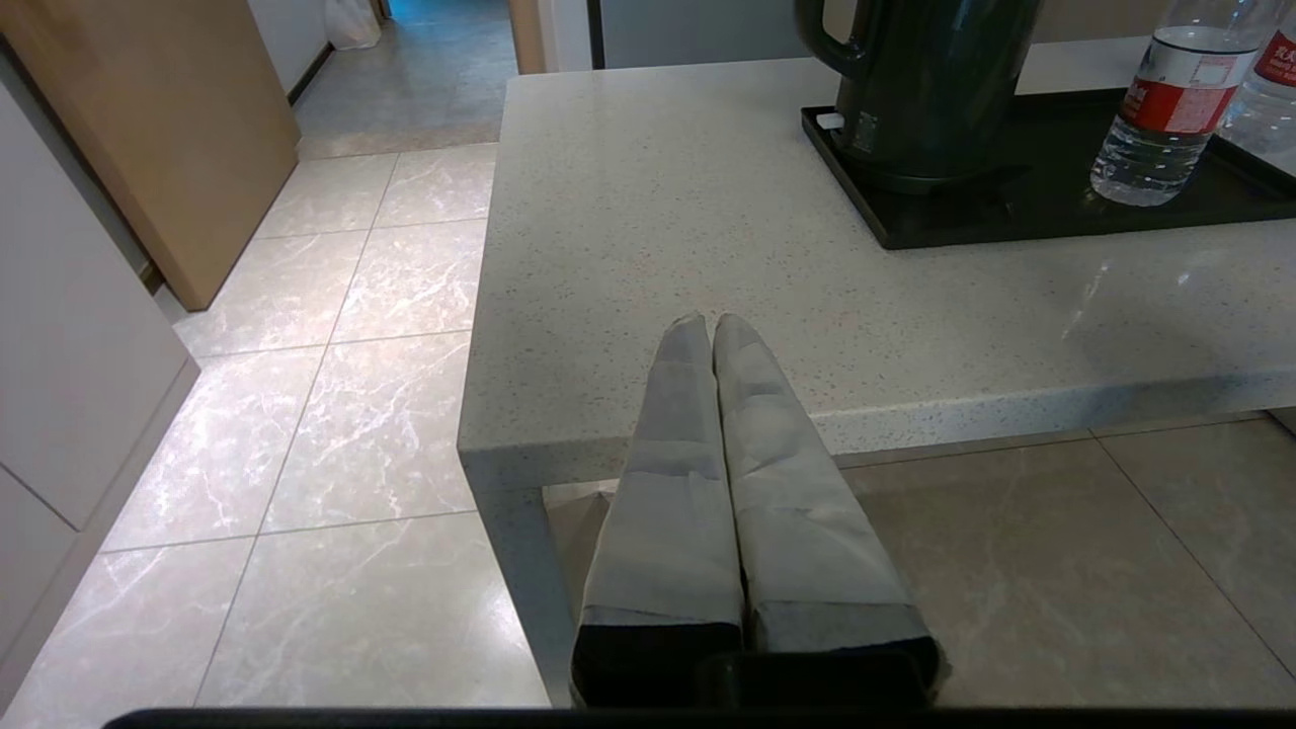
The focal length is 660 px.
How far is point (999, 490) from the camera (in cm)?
133.0
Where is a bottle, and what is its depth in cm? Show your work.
Location: (1199, 62)
Edge pixels: (1139, 68), (1221, 114)
Size in the image = √((1221 − 1139)² + (114 − 68)²) = 94 px
Real size ≈ 6.5 cm
Distance from the camera = focal length × real size ÷ size in the image = 660 × 6.5 ÷ 94 = 45.6 cm
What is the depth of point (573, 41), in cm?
183.3
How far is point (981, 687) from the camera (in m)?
1.067
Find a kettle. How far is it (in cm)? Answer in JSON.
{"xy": [928, 59], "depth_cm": 47.7}
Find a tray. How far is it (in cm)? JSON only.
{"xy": [1028, 200], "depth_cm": 53.3}
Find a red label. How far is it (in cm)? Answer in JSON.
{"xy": [1276, 67], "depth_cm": 55.7}
